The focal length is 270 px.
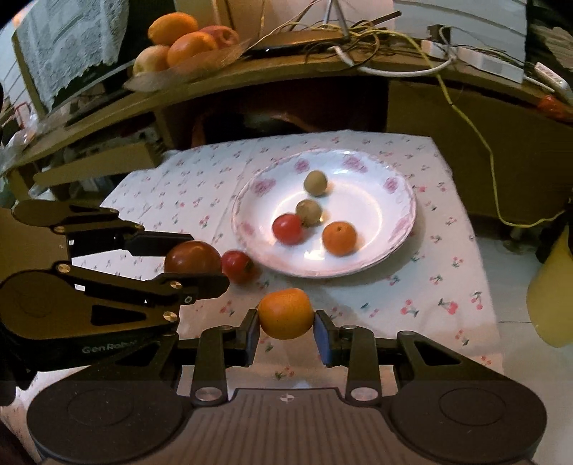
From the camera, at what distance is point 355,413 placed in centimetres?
4.9

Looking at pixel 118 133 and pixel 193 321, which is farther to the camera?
pixel 118 133

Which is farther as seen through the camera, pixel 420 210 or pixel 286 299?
pixel 420 210

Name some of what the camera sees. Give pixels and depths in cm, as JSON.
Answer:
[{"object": "plate", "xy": [404, 221], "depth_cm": 22.2}, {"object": "fruit bowl", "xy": [186, 46], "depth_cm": 29.3}, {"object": "cherry-print cloth", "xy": [423, 286], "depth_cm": 20.8}, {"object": "red tomato", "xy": [237, 267], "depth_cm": 23.3}]

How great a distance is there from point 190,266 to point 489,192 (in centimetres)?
50.2

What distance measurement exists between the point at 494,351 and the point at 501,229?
58.6 centimetres

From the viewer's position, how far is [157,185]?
1.303ft

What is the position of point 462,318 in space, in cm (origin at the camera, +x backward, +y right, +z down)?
(-18.0, 14.4, 5.5)

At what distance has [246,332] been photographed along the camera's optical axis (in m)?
0.104

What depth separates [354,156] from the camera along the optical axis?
292 mm

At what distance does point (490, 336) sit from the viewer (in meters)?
0.162

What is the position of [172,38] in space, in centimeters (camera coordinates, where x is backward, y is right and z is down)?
(-32.1, -20.5, -37.7)

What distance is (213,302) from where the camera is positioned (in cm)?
24.1

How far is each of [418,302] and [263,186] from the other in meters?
0.206

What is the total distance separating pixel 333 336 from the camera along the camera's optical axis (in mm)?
100

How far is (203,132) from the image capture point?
0.473 m

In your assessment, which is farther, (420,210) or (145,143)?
(145,143)

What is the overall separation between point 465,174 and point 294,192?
0.318m
